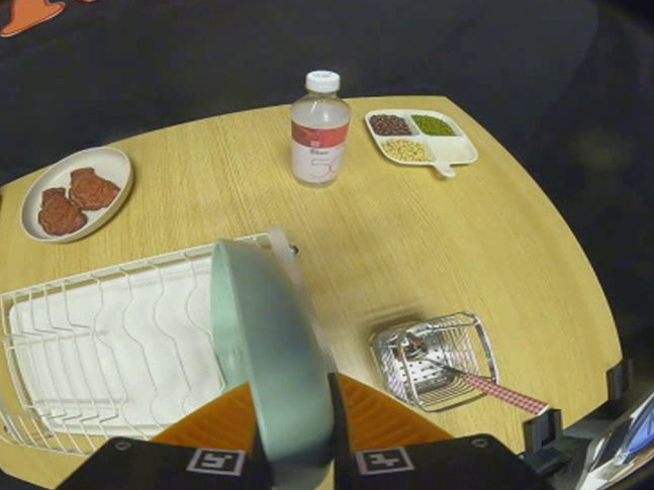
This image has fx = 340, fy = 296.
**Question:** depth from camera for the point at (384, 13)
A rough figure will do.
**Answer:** roughly 43 centimeters

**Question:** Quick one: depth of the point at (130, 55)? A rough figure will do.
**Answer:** roughly 36 centimeters

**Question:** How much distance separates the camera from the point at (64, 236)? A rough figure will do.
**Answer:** roughly 35 centimeters

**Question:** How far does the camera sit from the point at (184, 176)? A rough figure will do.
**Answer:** roughly 44 centimeters

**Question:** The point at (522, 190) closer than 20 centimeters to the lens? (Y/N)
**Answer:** N

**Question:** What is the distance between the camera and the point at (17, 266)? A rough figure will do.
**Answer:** roughly 34 centimeters

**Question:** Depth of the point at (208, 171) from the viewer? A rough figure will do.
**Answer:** roughly 44 centimeters

